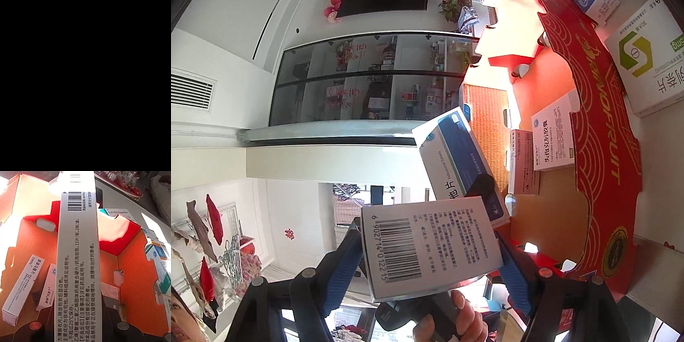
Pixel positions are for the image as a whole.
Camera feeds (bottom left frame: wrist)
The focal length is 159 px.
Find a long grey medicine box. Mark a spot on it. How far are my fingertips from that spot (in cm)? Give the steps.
Where the fingertips would meet: at (77, 295), depth ≈ 13.1 cm
Long grey medicine box: at (77, 272), depth ≈ 8.2 cm
Ahead = object depth - fingertip depth = 8.2 - 13.1 = -4.9 cm
Right of the fingertips ≈ 0.0 cm
Down from the fingertips ≈ -2.5 cm
Straight-line distance = √(ahead² + right² + down²) = √((-4.9)² + 0.0² + (-2.5)²) = 5.5 cm
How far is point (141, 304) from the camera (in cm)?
21.7
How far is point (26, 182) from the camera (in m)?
0.24
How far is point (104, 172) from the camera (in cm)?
146.3
